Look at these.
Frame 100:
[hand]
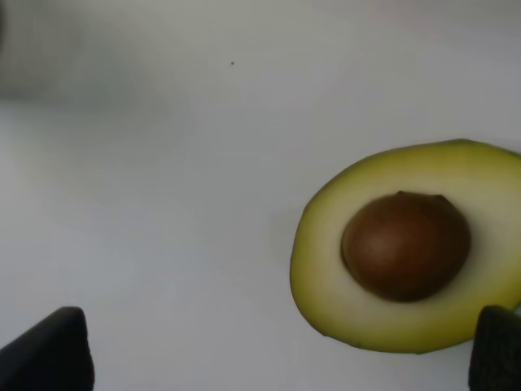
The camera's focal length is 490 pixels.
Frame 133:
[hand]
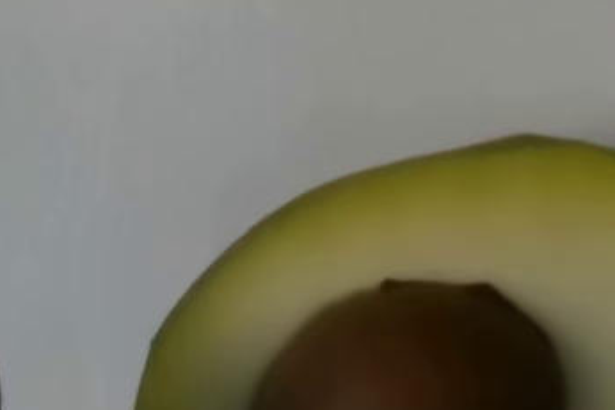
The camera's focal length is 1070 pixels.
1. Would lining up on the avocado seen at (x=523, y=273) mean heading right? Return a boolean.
True
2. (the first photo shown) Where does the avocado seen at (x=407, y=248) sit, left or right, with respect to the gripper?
Right
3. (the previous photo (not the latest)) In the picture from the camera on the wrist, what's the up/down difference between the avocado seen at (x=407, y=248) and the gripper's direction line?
Up by 0.5 centimetres
